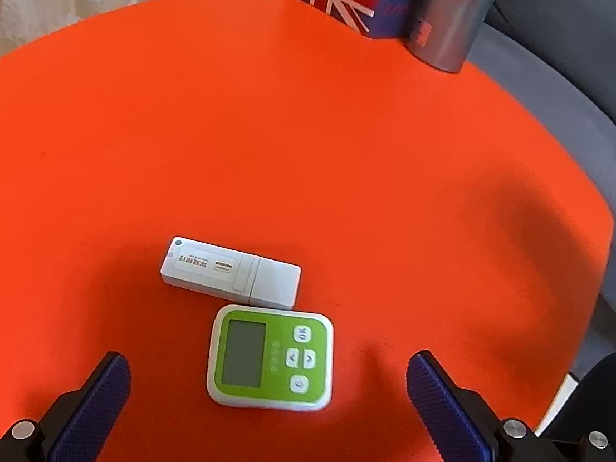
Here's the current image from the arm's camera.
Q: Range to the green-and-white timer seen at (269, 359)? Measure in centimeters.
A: 12.7 cm.
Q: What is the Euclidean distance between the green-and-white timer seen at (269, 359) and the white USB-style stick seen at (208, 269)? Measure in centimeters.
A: 4.4 cm.
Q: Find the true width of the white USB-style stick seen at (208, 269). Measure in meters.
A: 0.021 m.
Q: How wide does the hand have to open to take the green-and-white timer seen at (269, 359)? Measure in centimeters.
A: 4.7 cm.
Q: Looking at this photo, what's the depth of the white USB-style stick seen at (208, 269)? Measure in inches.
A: 5.5 in.
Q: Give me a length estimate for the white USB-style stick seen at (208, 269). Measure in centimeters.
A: 5.7 cm.
